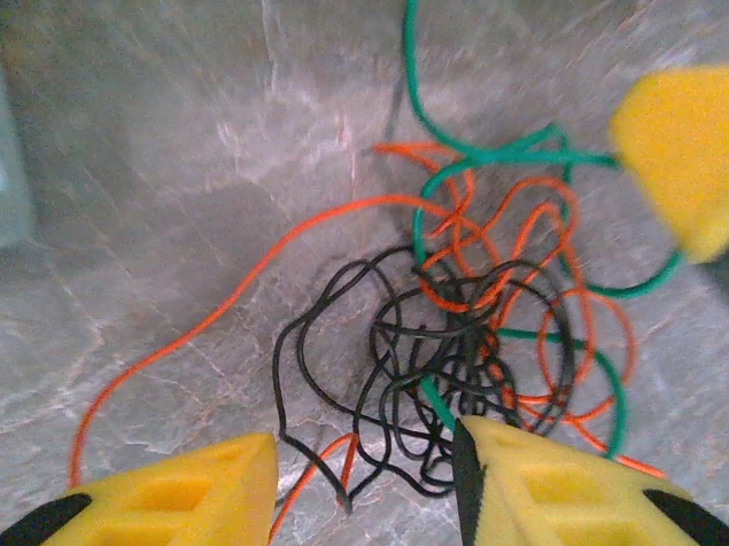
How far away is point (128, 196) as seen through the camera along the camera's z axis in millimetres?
119

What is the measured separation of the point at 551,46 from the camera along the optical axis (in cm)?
15.2

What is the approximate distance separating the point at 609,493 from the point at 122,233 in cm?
12.2

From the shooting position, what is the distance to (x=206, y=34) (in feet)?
0.396

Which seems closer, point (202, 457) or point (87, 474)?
point (202, 457)

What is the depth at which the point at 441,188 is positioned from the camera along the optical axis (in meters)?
0.145

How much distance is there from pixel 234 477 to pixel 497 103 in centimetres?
13.4

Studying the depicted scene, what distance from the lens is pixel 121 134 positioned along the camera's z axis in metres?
0.117

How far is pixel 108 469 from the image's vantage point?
12.5 centimetres

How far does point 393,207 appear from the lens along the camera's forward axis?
141 millimetres

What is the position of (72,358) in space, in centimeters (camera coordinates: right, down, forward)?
(-7.8, 2.3, 11.9)

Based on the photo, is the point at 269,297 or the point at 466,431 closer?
the point at 466,431

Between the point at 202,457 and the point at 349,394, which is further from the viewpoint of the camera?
the point at 349,394

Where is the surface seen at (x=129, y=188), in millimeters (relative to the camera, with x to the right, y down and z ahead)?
(-63, -23, 119)

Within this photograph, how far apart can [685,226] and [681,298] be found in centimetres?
11.9

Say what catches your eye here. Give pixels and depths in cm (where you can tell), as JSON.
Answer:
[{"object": "grey table", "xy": [146, 147], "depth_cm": 11.9}, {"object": "cables", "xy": [479, 332]}]

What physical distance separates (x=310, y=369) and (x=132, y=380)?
5.0 cm

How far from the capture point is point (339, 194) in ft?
0.445
